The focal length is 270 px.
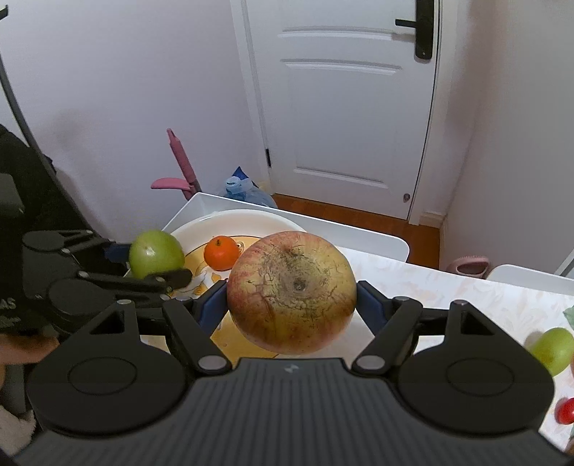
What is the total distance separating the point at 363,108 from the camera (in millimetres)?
1008

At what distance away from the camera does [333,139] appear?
3.863 feet

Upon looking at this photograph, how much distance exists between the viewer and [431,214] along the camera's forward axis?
4.084 ft

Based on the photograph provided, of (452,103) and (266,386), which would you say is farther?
(452,103)

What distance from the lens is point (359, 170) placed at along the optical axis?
1249 millimetres

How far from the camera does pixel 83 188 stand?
0.568m

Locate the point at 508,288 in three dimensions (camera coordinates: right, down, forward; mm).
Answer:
(260, 70, 233)

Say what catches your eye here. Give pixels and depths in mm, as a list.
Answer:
- large reddish-yellow apple (292, 297): 114 mm

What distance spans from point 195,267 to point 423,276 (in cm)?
26.0

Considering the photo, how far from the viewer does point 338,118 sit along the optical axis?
1090 mm

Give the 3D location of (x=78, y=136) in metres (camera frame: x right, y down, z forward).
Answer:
(-0.543, -0.242, 0.507)

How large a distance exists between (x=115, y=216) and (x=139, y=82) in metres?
0.416

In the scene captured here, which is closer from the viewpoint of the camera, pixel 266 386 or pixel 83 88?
pixel 266 386

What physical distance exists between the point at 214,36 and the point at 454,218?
4.192 feet

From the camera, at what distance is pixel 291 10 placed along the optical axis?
790 mm

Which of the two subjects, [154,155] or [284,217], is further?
[154,155]

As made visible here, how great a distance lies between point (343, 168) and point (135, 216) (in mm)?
957

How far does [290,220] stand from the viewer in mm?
308
